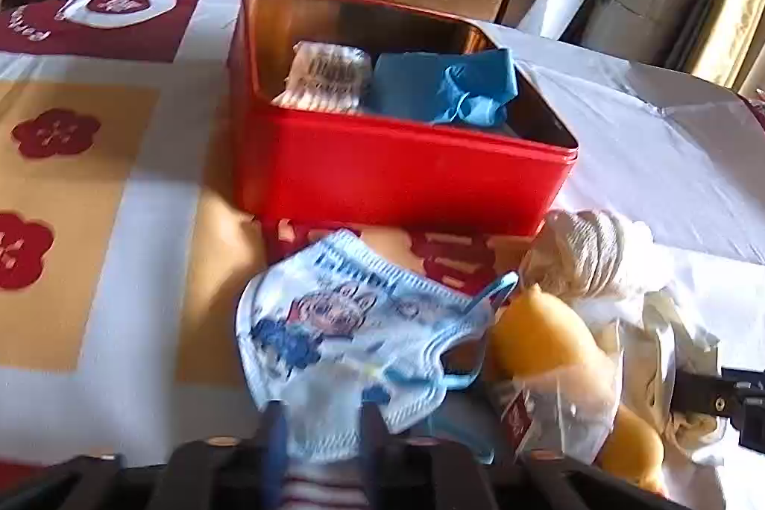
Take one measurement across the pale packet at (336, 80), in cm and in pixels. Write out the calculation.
Real size ≈ 4.9 cm
Edges: (288, 73), (367, 85)
Size in the image = √((367 − 288)² + (85 − 73)²) = 80 px
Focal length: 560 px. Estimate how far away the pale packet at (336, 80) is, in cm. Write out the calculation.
Distance from the camera = focal length × real size ÷ size in the image = 560 × 4.9 ÷ 80 = 34.3 cm
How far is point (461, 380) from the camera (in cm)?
21.5
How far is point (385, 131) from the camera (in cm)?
24.6
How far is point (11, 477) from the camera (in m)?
0.162
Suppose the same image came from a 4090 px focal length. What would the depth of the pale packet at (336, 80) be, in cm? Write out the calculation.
Distance from the camera = focal length × real size ÷ size in the image = 4090 × 4.9 ÷ 80 = 250.5 cm
